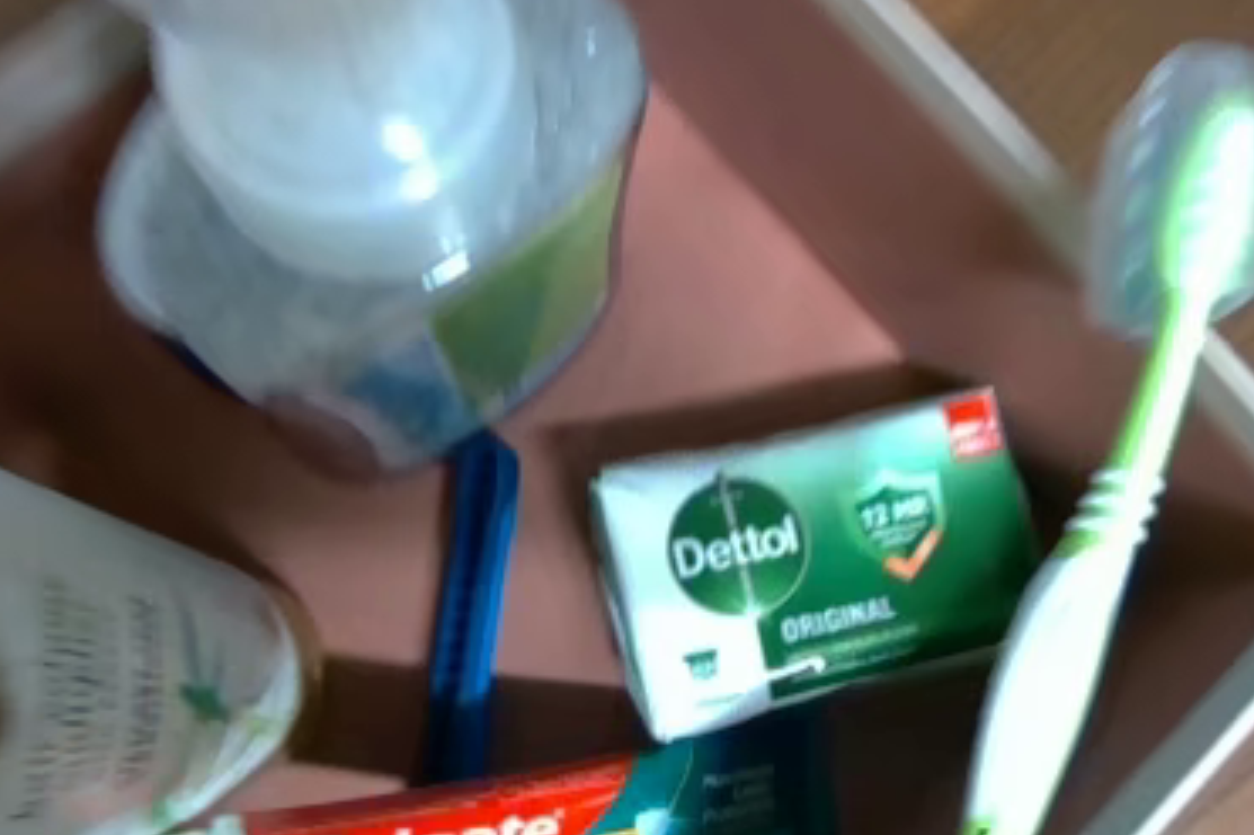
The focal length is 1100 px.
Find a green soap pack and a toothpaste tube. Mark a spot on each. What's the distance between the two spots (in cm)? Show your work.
Green soap pack: pixel (816, 552), depth ≈ 21.9 cm
Toothpaste tube: pixel (704, 806), depth ≈ 21.9 cm
Difference in the image plane ≈ 5.5 cm
Depth difference = 21.9 − 21.9 = 0.0 cm
Straight-line distance = √(difference in the image plane² + depth difference²) = √(5.5² + 0.0²) = 5.5 cm
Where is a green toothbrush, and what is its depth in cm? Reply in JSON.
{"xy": [1184, 218], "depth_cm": 14.7}
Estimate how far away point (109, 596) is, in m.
0.135
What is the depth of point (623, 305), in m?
0.250
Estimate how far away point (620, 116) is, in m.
0.156
